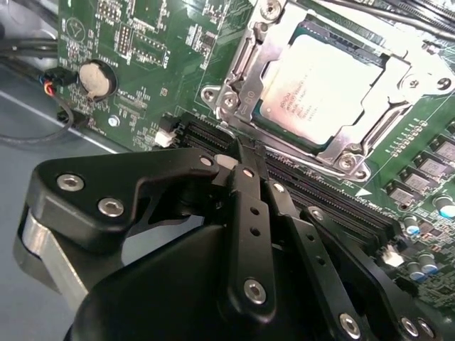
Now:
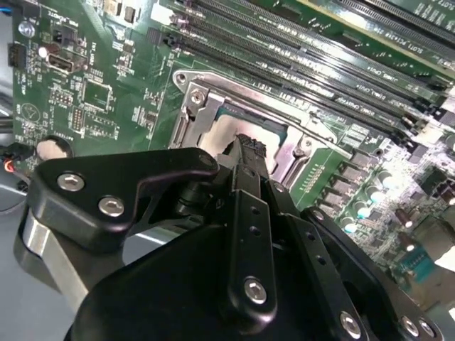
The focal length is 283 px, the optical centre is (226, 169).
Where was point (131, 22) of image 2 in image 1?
out of view
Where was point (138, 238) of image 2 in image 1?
hidden
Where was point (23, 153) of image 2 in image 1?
[65, 77]
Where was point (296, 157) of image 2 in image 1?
[391, 105]
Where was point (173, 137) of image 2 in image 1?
[233, 65]
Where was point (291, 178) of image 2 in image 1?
[377, 134]
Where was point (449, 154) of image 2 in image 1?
out of view
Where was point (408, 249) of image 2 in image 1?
out of view
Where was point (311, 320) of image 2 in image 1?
on the gripper
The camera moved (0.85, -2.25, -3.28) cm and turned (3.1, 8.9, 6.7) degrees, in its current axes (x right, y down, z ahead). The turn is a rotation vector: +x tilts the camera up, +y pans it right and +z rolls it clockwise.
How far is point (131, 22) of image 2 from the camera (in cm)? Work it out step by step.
In image 1: out of view, so can't triangulate
Estimated depth ≈ 14.7 cm
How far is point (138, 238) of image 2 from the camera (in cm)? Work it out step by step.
In image 1: hidden, so can't triangulate
Estimated depth ≈ 20.9 cm
